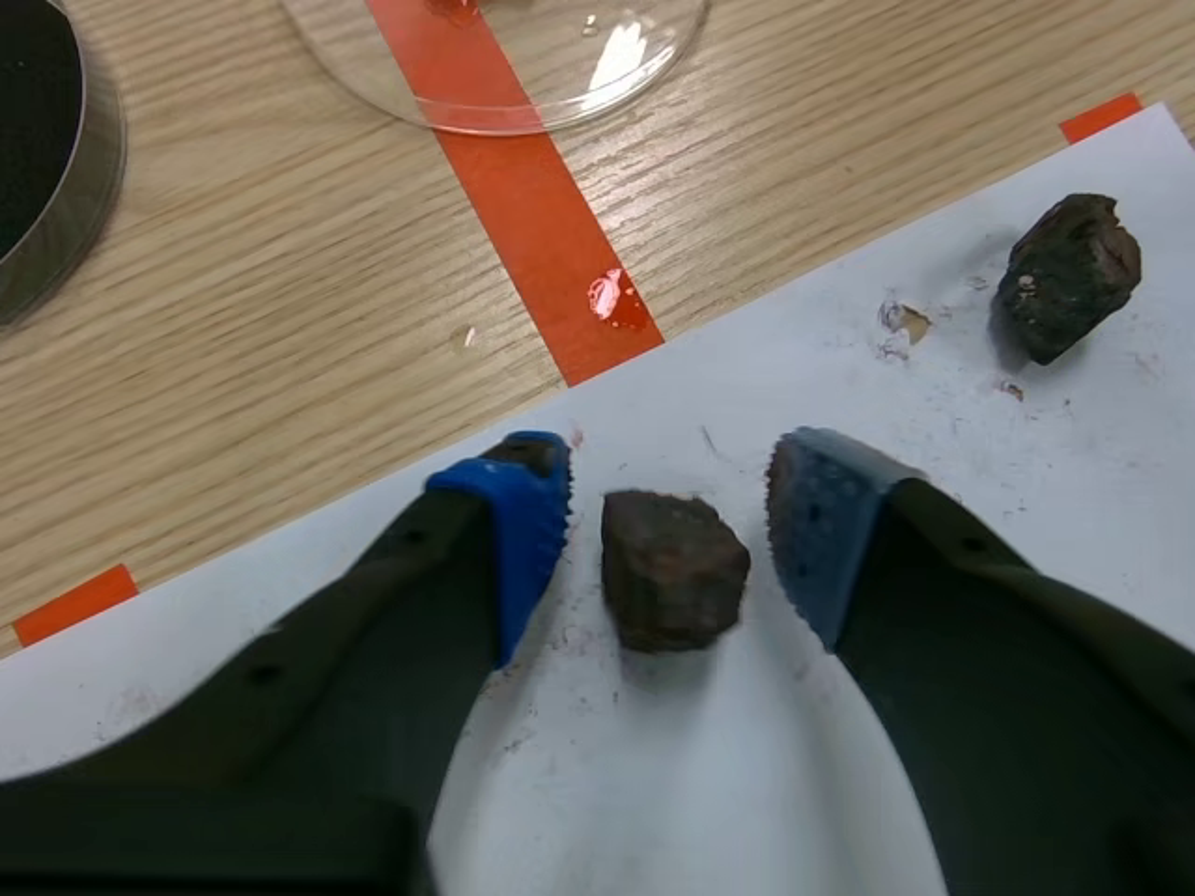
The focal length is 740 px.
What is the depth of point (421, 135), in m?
0.143
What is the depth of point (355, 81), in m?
0.145
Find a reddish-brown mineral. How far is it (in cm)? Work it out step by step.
Pixel: (673, 568)
Edges: (675, 495), (675, 650)
Apparent size = 650 - 495 = 155 px
Physical size ~ 2.7 cm
Distance from the camera = focal length * physical size / apparent size = 740 * 2.7 / 155 = 12.9 cm
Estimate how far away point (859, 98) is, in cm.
14.9
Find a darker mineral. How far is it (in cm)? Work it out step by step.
Pixel: (1065, 277)
Edges: (1028, 232), (1099, 321)
Apparent size = sqrt((1099 - 1028)**2 + (321 - 232)**2) = 114 px
Physical size ~ 2.1 cm
Distance from the camera = focal length * physical size / apparent size = 740 * 2.1 / 114 = 13.6 cm
